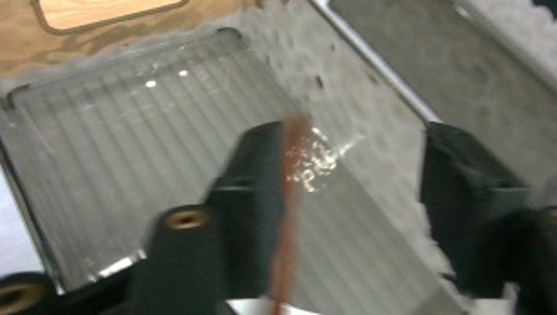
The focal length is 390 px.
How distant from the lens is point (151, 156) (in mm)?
226

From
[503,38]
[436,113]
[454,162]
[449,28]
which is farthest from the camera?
[503,38]

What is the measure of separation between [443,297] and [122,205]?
0.583 feet

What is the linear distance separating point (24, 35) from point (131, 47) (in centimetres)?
5.8

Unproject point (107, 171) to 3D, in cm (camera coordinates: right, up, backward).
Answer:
(-9.0, -0.7, -21.8)

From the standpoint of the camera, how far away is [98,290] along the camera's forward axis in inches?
2.75

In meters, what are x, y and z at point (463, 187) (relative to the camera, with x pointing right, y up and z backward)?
(0.037, -0.006, -0.076)

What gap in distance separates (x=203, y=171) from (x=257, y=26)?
0.106m

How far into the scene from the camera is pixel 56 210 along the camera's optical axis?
0.201 meters

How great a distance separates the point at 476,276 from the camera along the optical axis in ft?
0.246

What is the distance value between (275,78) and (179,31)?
0.071 metres

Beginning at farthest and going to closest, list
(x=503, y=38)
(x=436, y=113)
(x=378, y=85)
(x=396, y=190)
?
(x=503, y=38) → (x=436, y=113) → (x=396, y=190) → (x=378, y=85)

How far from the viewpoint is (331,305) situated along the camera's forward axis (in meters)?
0.200

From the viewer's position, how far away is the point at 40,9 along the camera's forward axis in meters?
0.208

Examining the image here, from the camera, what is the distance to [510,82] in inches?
8.59

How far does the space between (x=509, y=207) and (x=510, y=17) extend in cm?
35.1

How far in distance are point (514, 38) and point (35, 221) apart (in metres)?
0.390

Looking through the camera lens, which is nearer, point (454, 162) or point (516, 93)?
point (454, 162)

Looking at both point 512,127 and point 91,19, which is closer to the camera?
point 512,127

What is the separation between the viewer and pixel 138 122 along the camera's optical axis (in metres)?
0.237

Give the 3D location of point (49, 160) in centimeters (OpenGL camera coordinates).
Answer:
(-11.8, -0.1, -21.6)

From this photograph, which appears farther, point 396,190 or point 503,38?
point 503,38

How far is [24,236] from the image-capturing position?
197 millimetres
